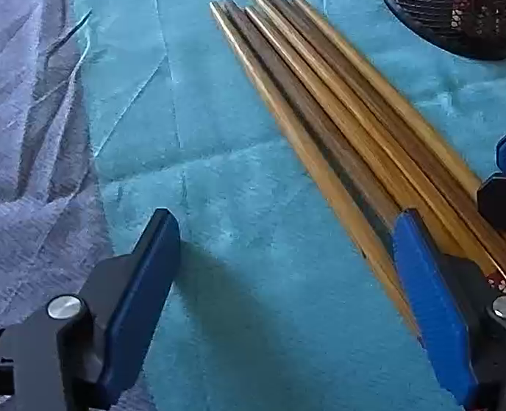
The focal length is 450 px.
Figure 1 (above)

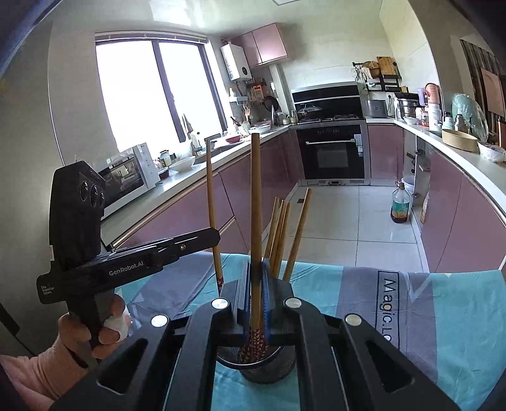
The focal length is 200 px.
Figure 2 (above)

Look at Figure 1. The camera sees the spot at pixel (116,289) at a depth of 9.0 centimeters.
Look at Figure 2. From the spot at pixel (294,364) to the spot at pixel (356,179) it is 228.3 centimeters.
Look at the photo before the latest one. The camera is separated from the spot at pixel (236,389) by 11.3 centimeters.
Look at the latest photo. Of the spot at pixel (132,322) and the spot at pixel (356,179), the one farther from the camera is the spot at pixel (356,179).
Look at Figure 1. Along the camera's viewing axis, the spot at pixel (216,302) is 12.3 centimeters out.
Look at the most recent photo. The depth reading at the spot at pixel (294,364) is 19.6 centimeters.
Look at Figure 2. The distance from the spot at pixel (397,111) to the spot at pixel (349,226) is 140.0 centimeters.
